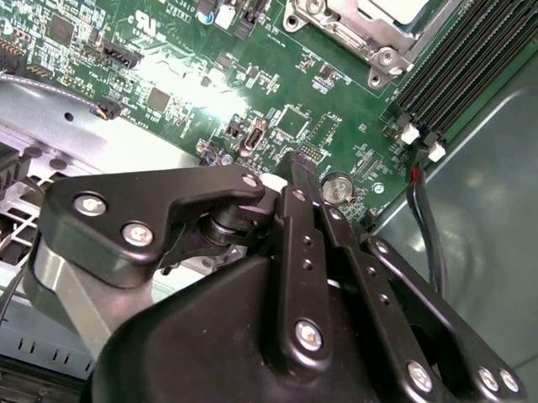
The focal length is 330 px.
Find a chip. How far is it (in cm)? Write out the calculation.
Location: (60, 28)
Edges: (55, 41), (66, 21)
Size in pixels = √((66 - 55)² + (41 - 21)²) = 23 px
Physical size ≈ 1.2 cm
Distance from the camera = focal length · physical size / size in pixels = 330 · 1.2 / 23 = 17.2 cm
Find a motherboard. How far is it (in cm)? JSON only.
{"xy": [244, 81], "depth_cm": 18.6}
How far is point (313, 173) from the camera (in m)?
0.158
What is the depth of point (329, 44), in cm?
17.5
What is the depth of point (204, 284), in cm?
7.6
